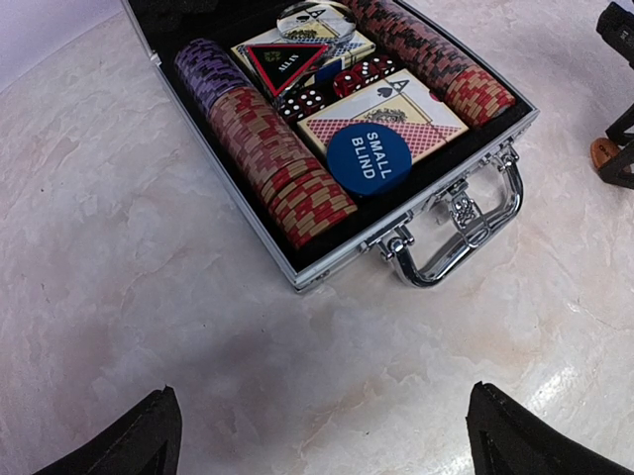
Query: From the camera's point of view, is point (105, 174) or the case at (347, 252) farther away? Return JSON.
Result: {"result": "point (105, 174)"}
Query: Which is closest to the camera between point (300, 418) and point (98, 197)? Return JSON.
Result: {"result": "point (300, 418)"}
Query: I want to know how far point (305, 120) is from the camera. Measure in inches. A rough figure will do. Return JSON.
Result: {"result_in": 8}
